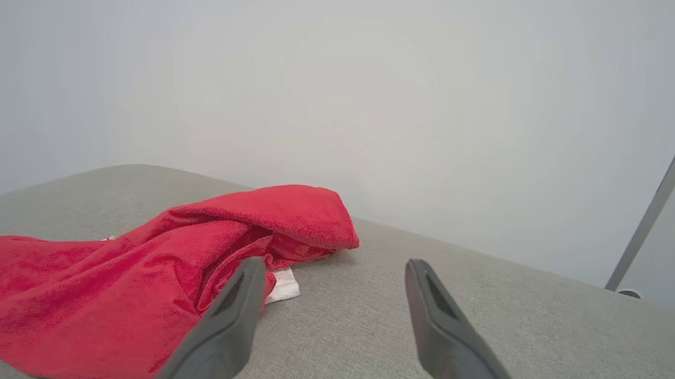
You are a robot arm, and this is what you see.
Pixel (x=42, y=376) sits 8.8 in from the camera.
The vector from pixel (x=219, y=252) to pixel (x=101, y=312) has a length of 3.3 in.
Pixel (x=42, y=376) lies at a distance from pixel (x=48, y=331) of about 1.2 in.
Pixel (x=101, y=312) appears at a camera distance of 8.9 in.
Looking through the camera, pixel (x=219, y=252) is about 10.6 in away.
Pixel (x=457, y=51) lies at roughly 23.2 in from the camera.
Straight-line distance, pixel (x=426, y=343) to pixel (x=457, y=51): 23.3 in.
